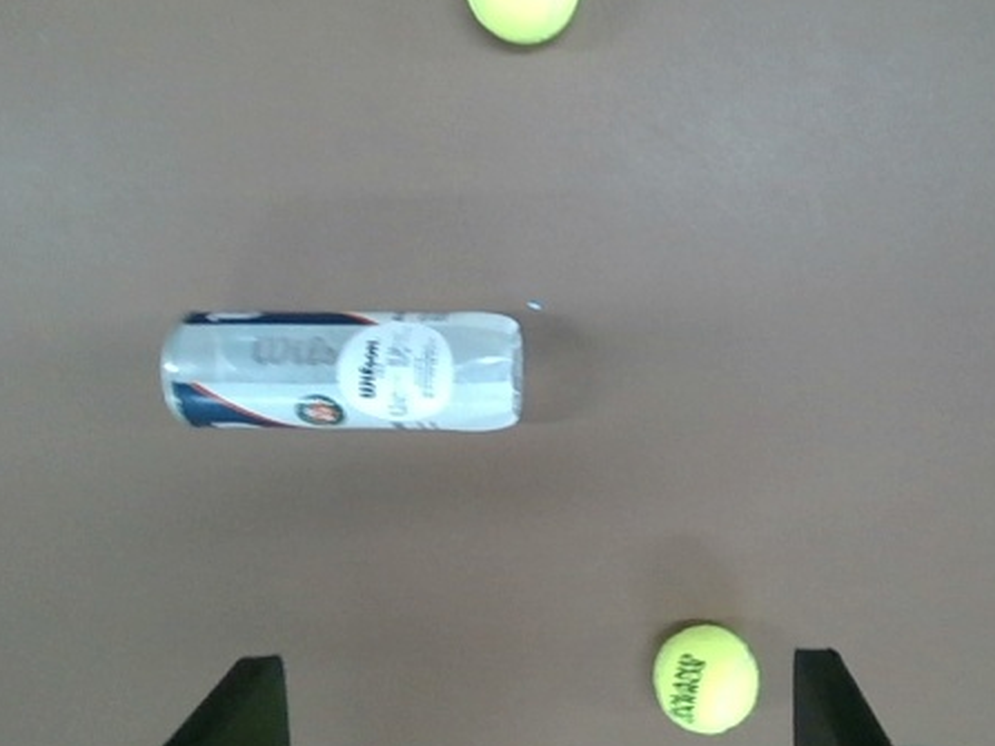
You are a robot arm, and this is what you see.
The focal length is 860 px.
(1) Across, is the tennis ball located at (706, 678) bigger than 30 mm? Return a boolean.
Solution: true
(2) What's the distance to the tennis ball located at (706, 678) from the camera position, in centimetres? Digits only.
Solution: 55
